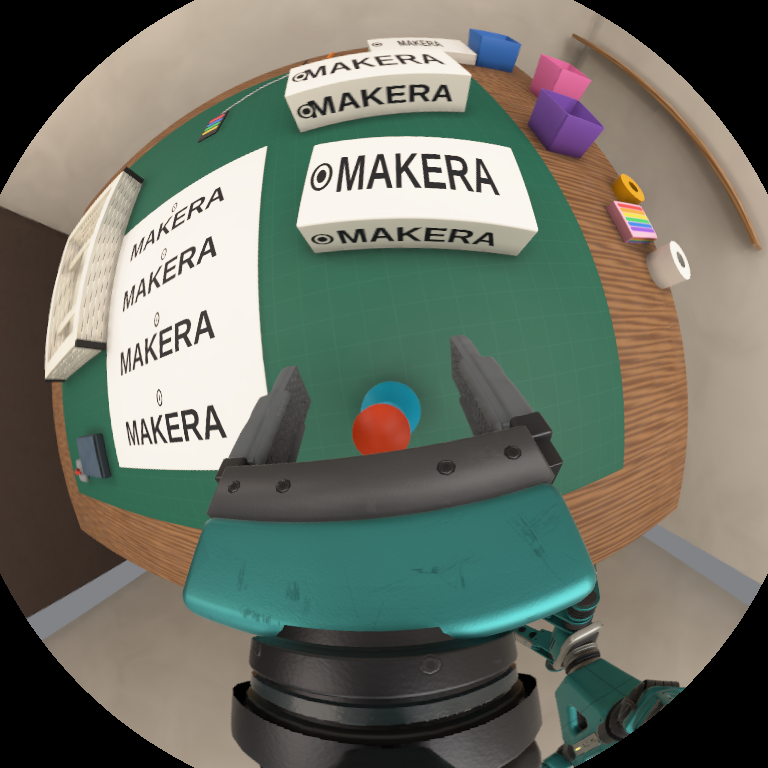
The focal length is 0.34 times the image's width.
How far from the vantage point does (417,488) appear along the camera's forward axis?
5.6 cm

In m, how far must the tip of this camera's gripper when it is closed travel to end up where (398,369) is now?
0.230

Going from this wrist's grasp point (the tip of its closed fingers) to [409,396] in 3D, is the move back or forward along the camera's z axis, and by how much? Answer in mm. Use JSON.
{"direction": "forward", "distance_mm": 103}

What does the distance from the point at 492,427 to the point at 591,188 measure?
0.736 m

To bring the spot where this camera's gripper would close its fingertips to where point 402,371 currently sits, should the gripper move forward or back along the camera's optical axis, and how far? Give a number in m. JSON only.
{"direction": "forward", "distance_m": 0.227}

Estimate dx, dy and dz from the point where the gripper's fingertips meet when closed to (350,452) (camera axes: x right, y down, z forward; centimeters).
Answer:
(-4.7, 11.4, 23.3)

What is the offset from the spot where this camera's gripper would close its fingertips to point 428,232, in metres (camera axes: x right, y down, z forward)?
(0.070, -0.212, 0.174)

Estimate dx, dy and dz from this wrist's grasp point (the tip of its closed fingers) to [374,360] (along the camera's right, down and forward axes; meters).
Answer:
(-0.009, -0.027, 0.230)

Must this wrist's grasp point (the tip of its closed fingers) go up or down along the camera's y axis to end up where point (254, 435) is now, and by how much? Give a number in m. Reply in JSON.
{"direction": "down", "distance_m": 0.030}

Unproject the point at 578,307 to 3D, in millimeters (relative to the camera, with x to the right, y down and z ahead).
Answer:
(350, -138, 358)

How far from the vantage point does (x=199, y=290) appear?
0.407m

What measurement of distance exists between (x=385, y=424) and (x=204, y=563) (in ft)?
0.388

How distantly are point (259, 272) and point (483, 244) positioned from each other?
386mm

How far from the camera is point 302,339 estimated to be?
0.392m

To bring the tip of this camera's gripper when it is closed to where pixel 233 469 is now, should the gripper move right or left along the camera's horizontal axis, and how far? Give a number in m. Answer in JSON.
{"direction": "left", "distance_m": 0.043}

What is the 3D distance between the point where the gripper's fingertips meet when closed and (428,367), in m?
0.236

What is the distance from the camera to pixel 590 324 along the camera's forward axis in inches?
14.03

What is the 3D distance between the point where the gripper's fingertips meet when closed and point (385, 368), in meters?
0.230

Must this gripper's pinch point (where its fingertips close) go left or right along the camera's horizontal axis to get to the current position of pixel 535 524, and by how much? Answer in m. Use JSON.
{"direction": "right", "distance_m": 0.036}

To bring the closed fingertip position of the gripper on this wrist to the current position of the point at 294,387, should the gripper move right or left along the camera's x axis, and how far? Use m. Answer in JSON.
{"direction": "left", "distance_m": 0.046}
